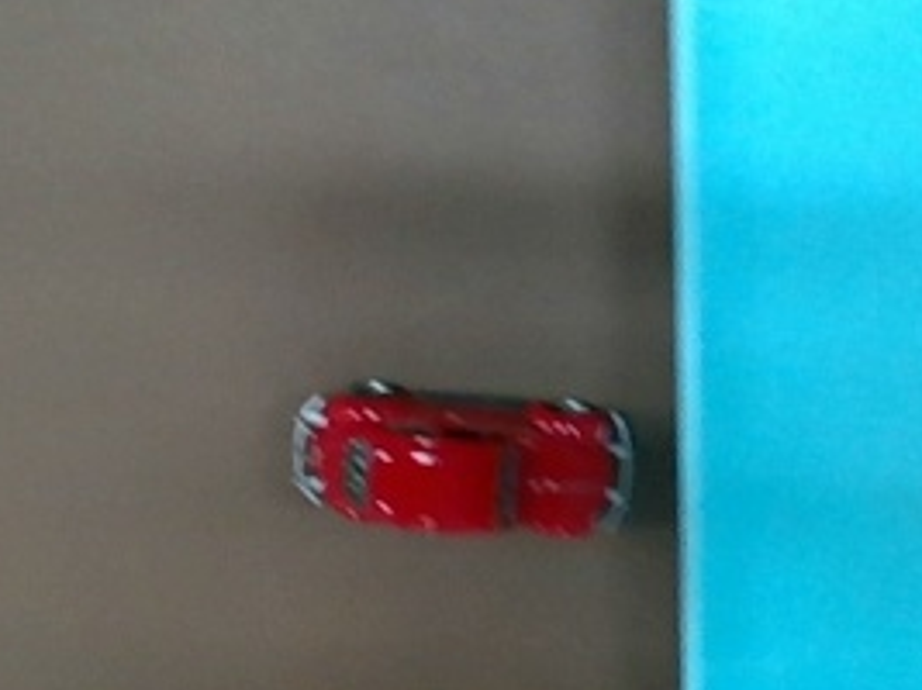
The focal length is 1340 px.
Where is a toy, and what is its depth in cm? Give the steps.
Pixel: (461, 457)
Opposite edges: (290, 448), (634, 479)
Apparent span = √((634 − 290)² + (479 − 448)²) = 345 px
Real span ≈ 12.0 cm
Distance from the camera = focal length × real span ÷ apparent span = 1340 × 12.0 ÷ 345 = 46.6 cm
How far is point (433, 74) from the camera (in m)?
0.447
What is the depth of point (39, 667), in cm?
49.7
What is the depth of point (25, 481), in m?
0.480
